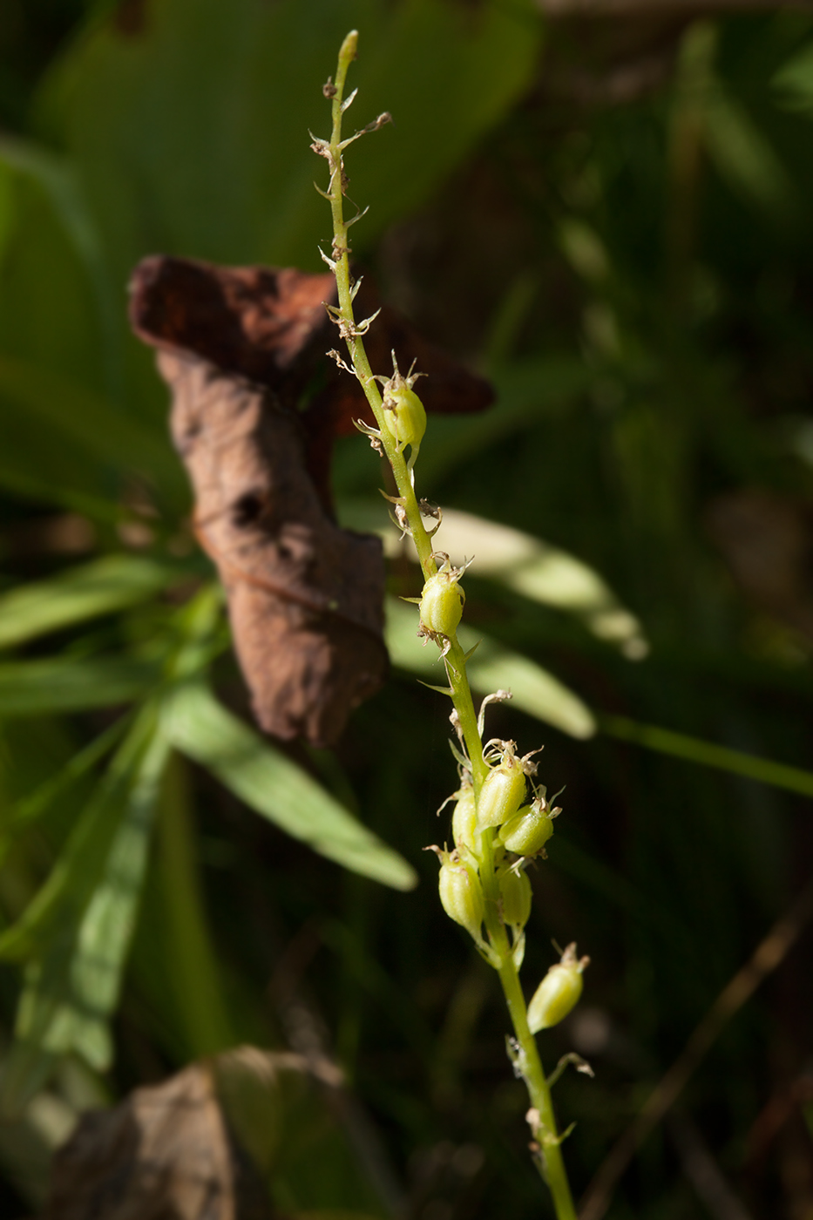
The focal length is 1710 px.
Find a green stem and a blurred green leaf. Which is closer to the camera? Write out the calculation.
Green stem: pixel (349, 316), depth ≈ 9.4 cm
Blurred green leaf: pixel (276, 787), depth ≈ 14.1 cm
Comparison: 9.4 < 14.1
Closer: green stem
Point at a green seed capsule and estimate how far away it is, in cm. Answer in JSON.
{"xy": [557, 992], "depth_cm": 10.2}
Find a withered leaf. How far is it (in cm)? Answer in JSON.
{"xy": [281, 473], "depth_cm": 12.7}
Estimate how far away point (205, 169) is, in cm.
18.7
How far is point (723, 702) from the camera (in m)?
0.20
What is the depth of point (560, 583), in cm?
15.2
